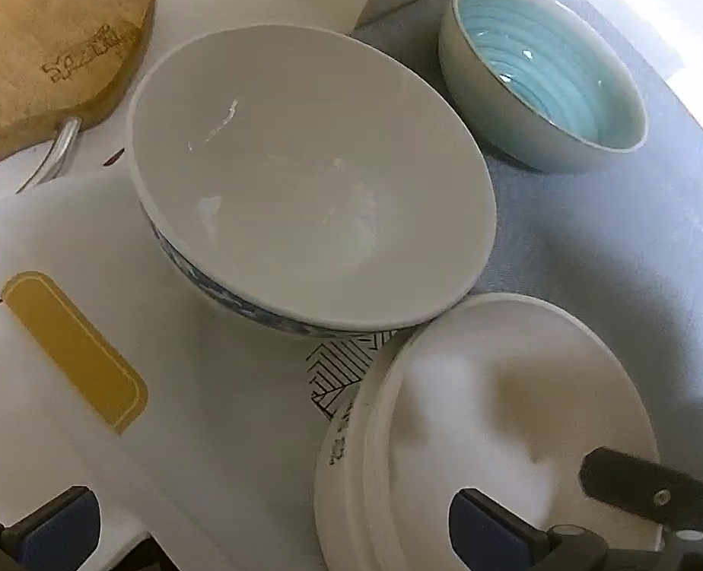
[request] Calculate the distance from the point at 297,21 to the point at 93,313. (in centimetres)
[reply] 17.5cm.
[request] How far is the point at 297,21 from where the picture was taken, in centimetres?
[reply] 25.8cm.
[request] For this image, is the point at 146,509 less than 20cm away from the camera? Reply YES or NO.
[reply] YES.
